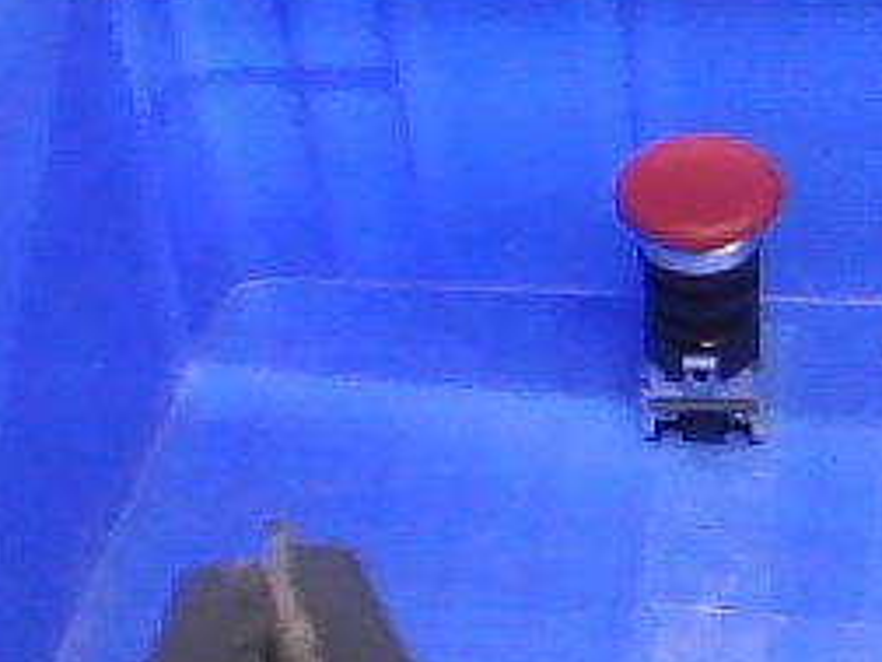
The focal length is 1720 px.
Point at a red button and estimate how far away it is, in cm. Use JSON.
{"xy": [698, 194], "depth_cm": 41.7}
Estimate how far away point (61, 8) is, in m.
0.438
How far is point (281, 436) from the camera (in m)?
0.486
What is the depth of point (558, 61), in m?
0.460
